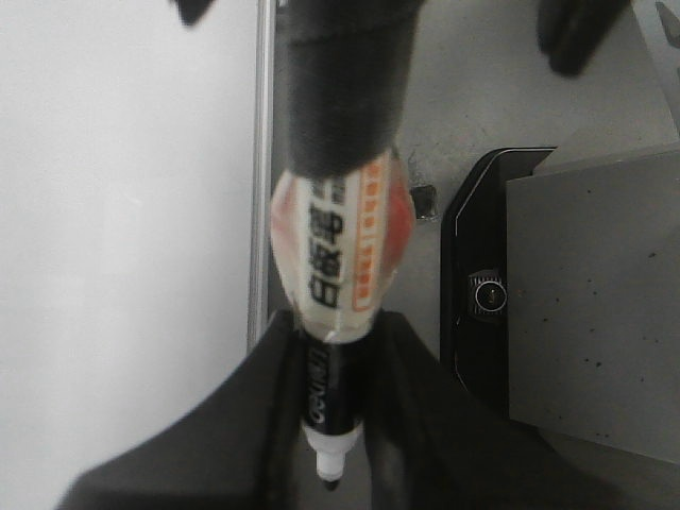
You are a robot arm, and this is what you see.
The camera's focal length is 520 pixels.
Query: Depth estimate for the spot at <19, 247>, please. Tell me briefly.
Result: Measured from the camera, the spot at <19, 247> is 263 millimetres away.
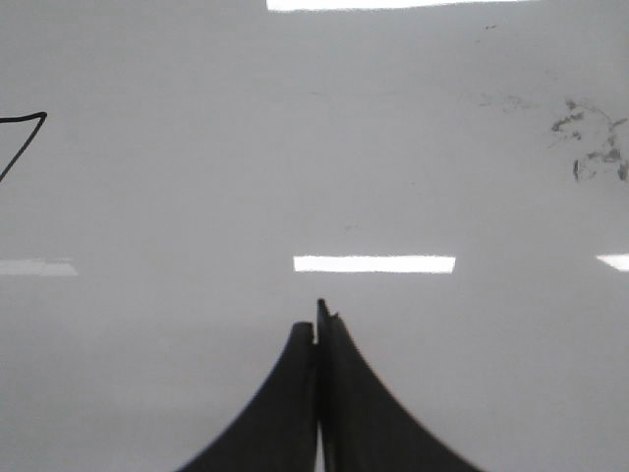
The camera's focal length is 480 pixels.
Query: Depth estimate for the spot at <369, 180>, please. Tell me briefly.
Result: Measured from the camera, the spot at <369, 180> is 342 millimetres away.
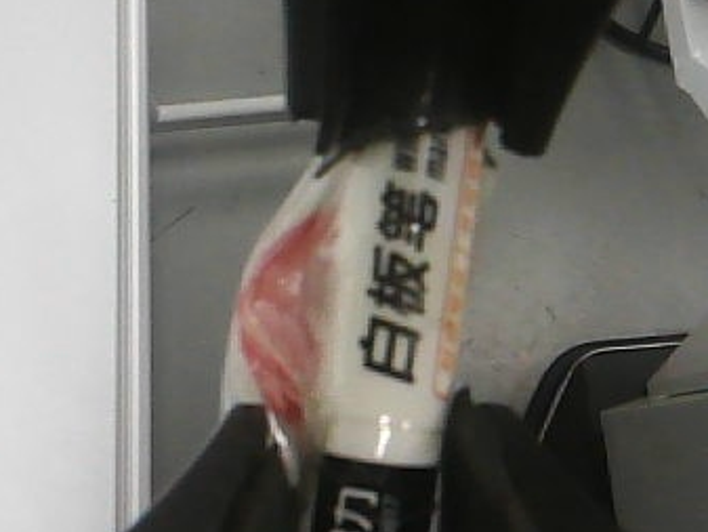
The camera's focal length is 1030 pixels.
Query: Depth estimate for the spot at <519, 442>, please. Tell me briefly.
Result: Measured from the camera, the spot at <519, 442> is 114 millimetres away.
